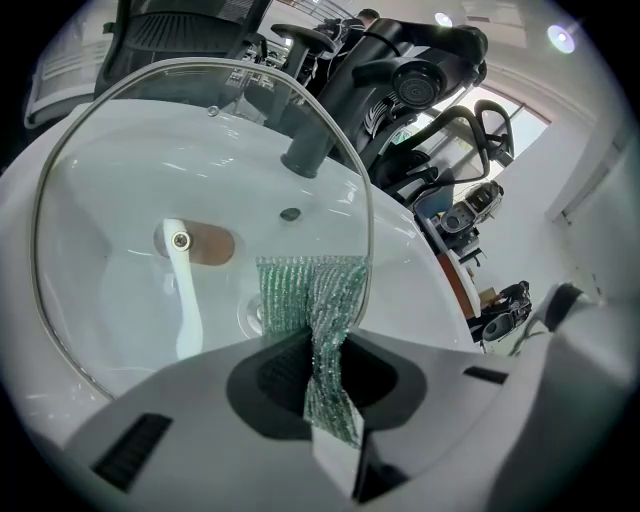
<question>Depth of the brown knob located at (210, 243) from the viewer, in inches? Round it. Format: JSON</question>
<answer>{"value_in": 4}</answer>
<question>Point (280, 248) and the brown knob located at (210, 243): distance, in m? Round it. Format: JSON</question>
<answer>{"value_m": 0.08}</answer>
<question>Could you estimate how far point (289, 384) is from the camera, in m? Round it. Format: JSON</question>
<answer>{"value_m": 0.07}</answer>
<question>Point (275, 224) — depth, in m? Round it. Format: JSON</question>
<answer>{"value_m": 0.15}</answer>
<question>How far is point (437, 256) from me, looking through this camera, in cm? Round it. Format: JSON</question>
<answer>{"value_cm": 81}</answer>
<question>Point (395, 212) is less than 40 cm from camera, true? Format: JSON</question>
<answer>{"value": true}</answer>
